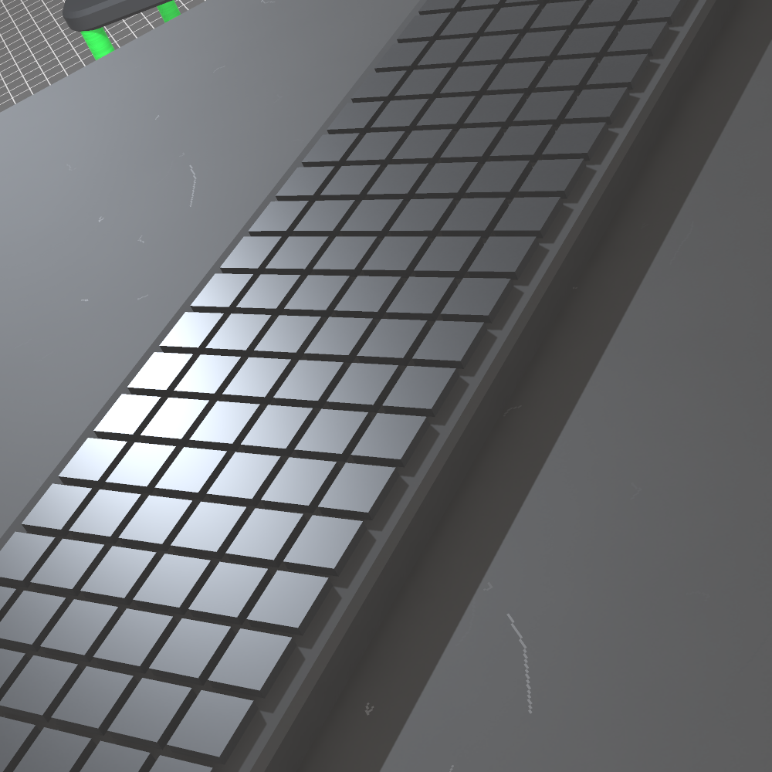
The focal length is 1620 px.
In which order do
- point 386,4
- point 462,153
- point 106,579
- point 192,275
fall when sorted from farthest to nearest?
point 386,4 → point 192,275 → point 462,153 → point 106,579

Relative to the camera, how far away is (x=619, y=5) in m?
0.563

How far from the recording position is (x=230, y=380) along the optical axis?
483mm

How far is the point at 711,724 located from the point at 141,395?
0.215m

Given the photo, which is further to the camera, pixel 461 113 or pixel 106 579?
pixel 461 113

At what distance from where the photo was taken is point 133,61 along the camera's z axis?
2.382 ft

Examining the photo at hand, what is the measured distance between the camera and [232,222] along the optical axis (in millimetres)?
584

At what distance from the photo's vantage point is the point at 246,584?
16.11 inches

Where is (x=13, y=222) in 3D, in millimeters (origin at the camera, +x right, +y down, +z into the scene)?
(-149, -65, 649)

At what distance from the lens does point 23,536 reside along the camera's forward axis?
45.9cm

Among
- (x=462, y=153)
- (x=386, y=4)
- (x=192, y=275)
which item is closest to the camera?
(x=462, y=153)

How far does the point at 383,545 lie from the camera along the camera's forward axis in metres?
0.406

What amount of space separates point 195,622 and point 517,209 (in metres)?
0.167

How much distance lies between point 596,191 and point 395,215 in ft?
0.218

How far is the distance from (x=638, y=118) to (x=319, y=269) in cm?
11.2

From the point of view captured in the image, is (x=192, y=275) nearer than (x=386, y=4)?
Yes

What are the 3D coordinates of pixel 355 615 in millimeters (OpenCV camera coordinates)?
(-7, 56, 394)

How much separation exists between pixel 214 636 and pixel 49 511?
0.289ft

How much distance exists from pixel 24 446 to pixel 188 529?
0.371 ft

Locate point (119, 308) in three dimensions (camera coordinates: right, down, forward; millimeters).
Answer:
(-94, -27, 568)

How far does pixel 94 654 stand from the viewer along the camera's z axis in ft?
1.360

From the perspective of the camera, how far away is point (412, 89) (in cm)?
57.3
